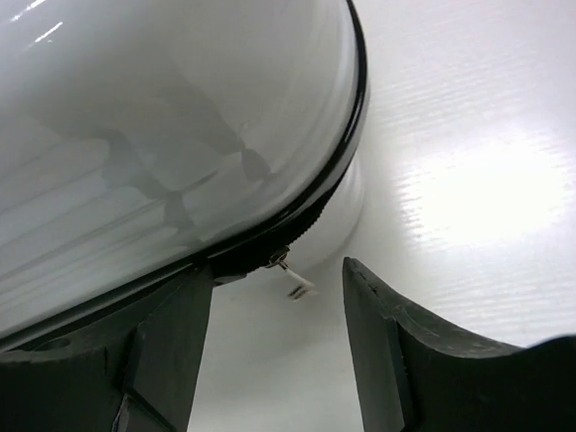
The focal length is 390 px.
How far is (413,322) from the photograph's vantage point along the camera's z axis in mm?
86

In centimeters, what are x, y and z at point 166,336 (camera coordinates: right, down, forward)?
(-3.0, 3.0, 9.6)

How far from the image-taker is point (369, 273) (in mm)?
128

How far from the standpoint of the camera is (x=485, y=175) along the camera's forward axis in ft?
0.843

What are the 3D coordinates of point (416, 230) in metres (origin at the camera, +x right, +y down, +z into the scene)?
(0.083, 0.010, 0.258)

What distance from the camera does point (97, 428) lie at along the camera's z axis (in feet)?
0.214

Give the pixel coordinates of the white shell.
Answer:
(151, 105)

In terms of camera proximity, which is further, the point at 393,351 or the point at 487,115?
the point at 487,115

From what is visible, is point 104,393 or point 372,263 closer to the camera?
point 104,393

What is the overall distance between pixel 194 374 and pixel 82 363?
0.068 metres

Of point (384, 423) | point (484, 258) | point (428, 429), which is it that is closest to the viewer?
point (428, 429)

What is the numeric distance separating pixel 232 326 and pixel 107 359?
213 millimetres

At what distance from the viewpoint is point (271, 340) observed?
26.2cm

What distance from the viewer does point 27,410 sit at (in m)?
0.052

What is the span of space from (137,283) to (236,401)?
14.3cm

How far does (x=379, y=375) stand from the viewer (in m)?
0.090

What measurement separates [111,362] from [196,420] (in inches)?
8.83

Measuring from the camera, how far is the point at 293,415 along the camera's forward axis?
24.5 cm
